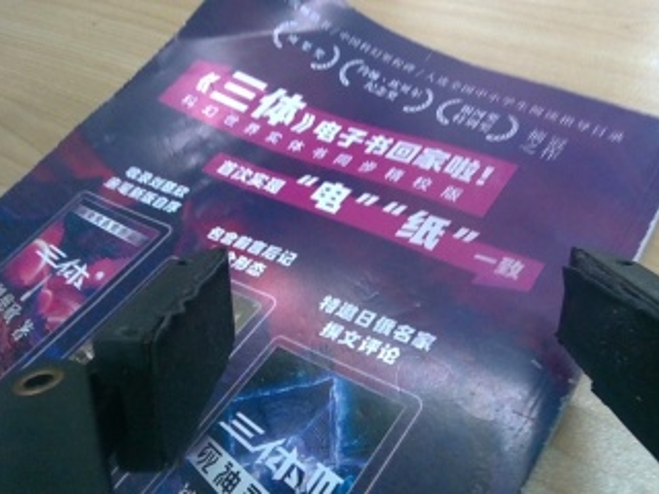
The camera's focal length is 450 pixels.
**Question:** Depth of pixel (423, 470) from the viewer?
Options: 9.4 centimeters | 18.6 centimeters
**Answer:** 9.4 centimeters

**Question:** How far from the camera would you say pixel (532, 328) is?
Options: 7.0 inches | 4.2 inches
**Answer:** 4.2 inches

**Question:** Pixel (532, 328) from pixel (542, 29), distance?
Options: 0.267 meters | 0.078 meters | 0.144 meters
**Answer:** 0.144 meters

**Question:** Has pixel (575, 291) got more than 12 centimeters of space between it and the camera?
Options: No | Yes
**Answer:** No

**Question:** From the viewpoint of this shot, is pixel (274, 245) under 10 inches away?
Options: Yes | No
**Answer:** Yes

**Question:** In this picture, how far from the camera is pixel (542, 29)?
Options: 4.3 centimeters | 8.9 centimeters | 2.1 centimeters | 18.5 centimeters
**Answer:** 18.5 centimeters

